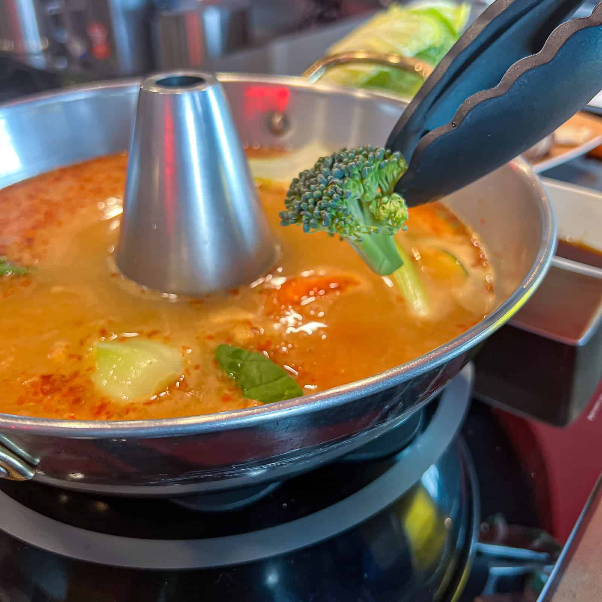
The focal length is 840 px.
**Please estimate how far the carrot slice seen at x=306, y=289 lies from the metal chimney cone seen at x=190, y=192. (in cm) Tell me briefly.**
Around 6.7 centimeters.

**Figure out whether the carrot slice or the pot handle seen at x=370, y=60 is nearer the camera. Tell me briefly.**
The carrot slice is closer to the camera.

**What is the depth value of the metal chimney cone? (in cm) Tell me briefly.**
35.9 centimeters.

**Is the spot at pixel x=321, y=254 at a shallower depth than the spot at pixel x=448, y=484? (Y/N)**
N

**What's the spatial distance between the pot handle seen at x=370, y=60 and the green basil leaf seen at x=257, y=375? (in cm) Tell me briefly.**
The distance is about 22.2 centimeters.

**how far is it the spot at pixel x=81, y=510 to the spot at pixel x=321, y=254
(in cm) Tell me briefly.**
Around 16.1 centimeters.

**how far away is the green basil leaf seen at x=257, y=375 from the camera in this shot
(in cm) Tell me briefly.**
About 32.1 centimeters.

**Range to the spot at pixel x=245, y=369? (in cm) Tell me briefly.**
About 32.4 centimeters.

